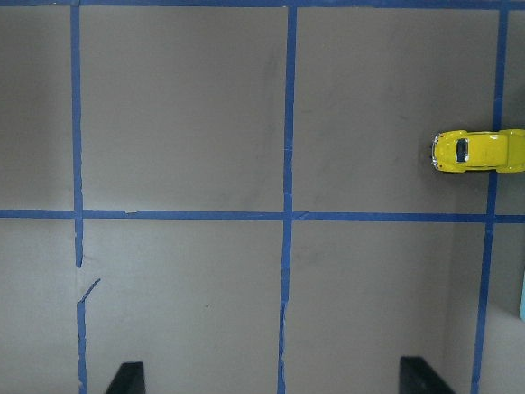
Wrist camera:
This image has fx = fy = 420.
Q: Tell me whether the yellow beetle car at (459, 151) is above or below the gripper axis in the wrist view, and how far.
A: Around 4.0 inches up, I think.
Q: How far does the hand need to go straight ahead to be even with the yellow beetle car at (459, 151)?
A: The yellow beetle car at (459, 151) is 12.0 inches ahead.
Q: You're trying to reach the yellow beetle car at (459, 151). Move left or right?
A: My answer: right.
